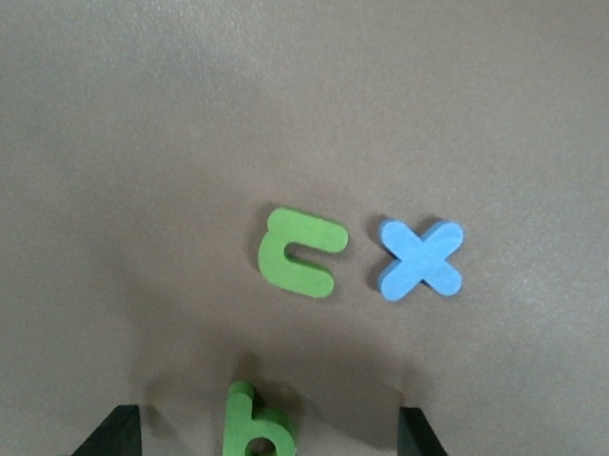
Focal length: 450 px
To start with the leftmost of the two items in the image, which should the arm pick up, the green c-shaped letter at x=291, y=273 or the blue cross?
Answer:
The green c-shaped letter
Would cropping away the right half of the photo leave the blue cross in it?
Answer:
No
